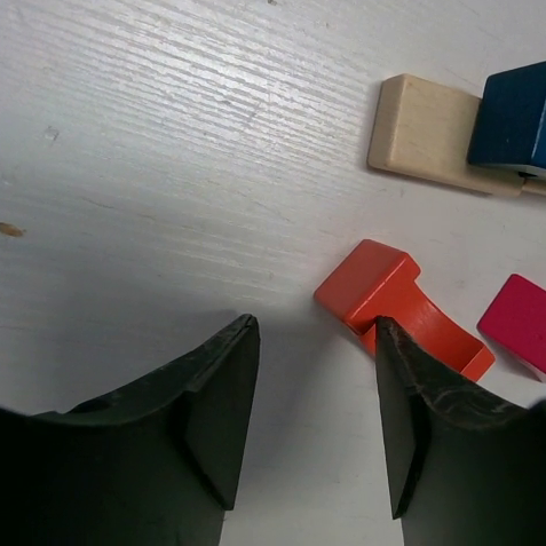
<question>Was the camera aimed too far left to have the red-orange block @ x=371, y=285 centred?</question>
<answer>yes</answer>
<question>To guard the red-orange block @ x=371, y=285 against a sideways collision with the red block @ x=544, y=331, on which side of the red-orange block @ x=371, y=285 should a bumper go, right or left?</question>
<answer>right</answer>
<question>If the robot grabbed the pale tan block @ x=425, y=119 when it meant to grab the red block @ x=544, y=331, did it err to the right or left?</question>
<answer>left</answer>
